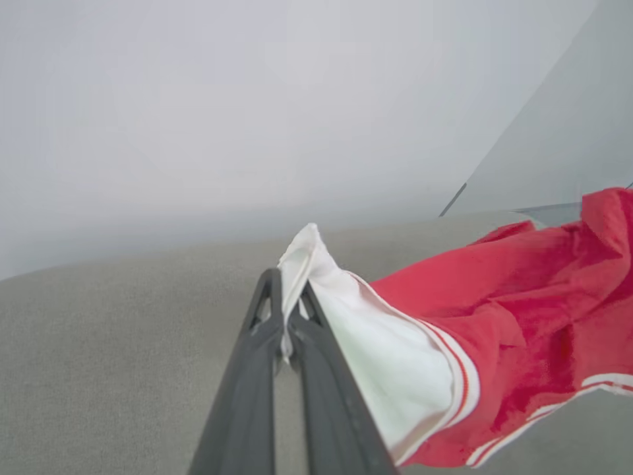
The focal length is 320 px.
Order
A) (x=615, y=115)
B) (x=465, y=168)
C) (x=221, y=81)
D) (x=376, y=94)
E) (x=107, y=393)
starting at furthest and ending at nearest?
(x=615, y=115) → (x=465, y=168) → (x=376, y=94) → (x=221, y=81) → (x=107, y=393)

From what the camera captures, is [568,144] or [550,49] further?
[568,144]

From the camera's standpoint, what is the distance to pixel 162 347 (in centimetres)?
40.7

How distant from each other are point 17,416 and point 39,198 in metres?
0.330

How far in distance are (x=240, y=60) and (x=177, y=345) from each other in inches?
15.77

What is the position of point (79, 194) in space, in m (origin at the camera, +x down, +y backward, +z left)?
(-0.073, -0.501, 0.394)

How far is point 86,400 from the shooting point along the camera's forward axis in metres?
0.351

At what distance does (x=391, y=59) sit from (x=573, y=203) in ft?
4.227

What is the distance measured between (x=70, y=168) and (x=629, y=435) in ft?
3.126

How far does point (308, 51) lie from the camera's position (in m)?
0.473

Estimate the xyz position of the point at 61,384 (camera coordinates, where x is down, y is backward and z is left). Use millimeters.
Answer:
(183, -356, 315)

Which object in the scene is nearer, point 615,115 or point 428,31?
point 428,31

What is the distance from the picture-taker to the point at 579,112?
3.058 feet

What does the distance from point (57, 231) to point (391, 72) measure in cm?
64.8

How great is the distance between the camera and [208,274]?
0.496 metres

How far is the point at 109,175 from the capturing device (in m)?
0.497

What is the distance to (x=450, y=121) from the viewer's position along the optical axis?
68.9 centimetres

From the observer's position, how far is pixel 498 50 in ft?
1.963

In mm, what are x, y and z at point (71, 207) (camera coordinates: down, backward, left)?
(-53, -514, 420)

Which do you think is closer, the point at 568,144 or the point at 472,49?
the point at 472,49

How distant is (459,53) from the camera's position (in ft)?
1.885

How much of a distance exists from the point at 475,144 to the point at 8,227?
95.6 centimetres

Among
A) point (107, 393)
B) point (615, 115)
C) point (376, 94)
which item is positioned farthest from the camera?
point (615, 115)
